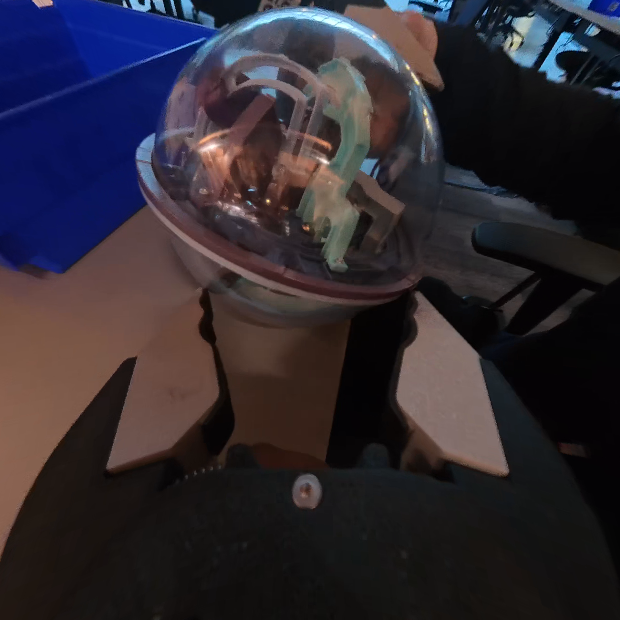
Comparing point (94, 167) and point (580, 139), the smaller distance from the camera belongs to point (94, 167).
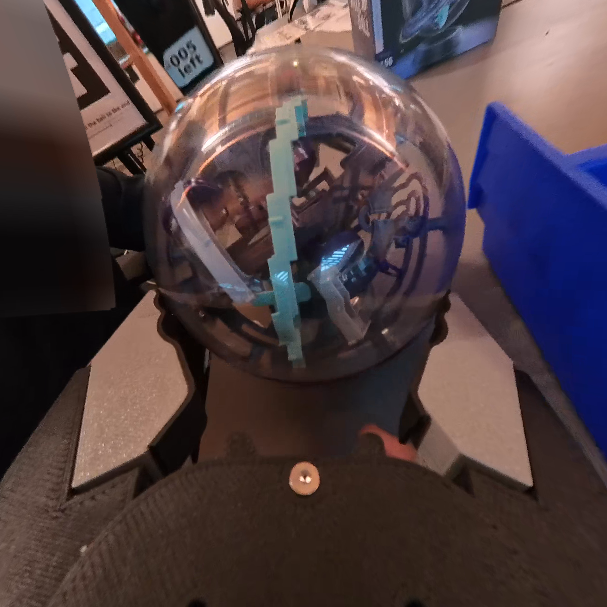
Comparing point (204, 146) and point (50, 416), the smaller distance from the camera belongs to point (50, 416).
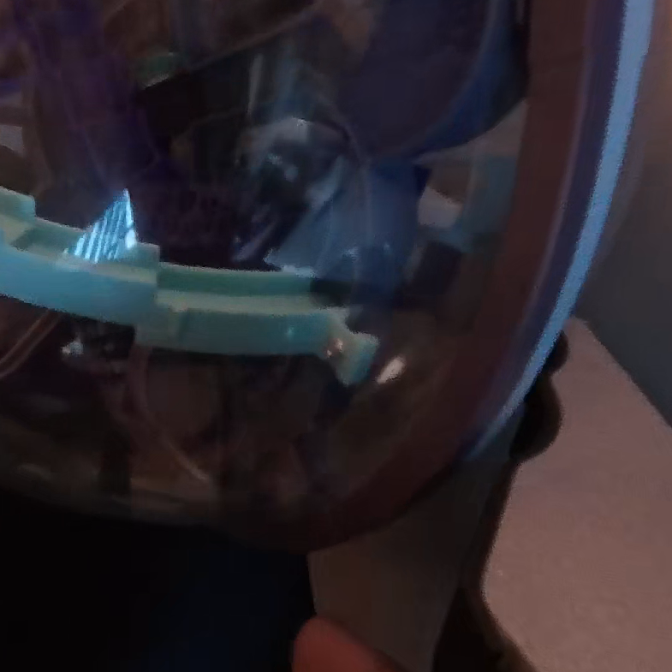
Comparing point (454, 104) and point (621, 264), the smaller distance from the camera belongs to point (454, 104).
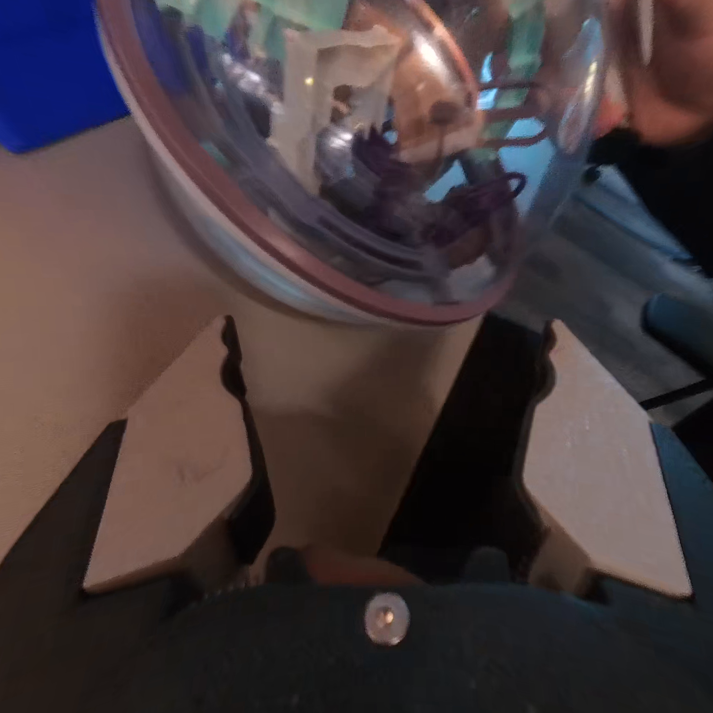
Comparing point (138, 266) and point (465, 294), the smaller distance from the camera belongs to point (465, 294).
